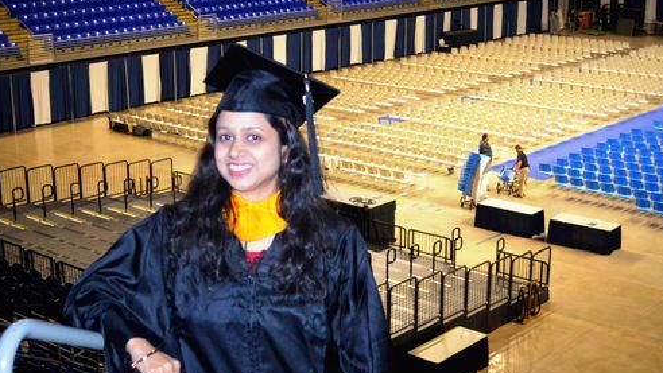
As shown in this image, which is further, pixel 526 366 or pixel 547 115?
pixel 547 115

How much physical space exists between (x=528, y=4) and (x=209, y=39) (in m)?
19.5

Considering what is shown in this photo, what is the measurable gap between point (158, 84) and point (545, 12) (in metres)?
23.4

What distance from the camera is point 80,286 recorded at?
319cm

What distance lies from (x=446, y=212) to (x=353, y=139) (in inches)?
208

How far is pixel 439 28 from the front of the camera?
41285 mm

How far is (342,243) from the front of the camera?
328 cm

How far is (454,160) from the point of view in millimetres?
23484

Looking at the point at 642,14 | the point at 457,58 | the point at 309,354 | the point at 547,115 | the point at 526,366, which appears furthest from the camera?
the point at 642,14

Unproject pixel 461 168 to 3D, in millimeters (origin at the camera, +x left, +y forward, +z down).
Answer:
(-3049, 22796, -411)

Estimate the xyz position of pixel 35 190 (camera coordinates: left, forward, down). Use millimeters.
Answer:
(6388, 20809, 87)

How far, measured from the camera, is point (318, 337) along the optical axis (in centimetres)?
323

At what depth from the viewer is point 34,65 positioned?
27.2m

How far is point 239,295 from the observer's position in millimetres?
3208

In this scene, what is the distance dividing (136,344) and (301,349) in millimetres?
547

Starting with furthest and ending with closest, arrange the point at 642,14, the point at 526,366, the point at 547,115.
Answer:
the point at 642,14, the point at 547,115, the point at 526,366

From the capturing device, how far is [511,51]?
3885cm

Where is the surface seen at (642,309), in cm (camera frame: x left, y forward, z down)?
(-492, 1544, 194)

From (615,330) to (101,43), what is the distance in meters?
19.6

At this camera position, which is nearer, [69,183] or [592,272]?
[592,272]

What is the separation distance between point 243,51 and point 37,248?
14.1 meters

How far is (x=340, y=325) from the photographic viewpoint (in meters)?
3.24

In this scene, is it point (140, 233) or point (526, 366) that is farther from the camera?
point (526, 366)
